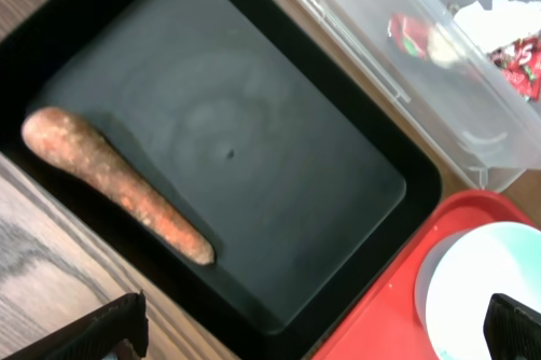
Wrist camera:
(1) Would rotating the camera to the right push the light blue bowl at pixel <503, 259> further from the centre of view?
(1) yes (2) no
Solution: (2) no
(2) In a right-to-left scan of the image, is the red tray at pixel <376, 349> met after or before the midpoint?
(1) before (2) after
Solution: (1) before
(3) To drop the red tray at pixel <376, 349> out of the shot soonest, which way should the camera pan, left or right?
(1) left (2) right
Solution: (1) left
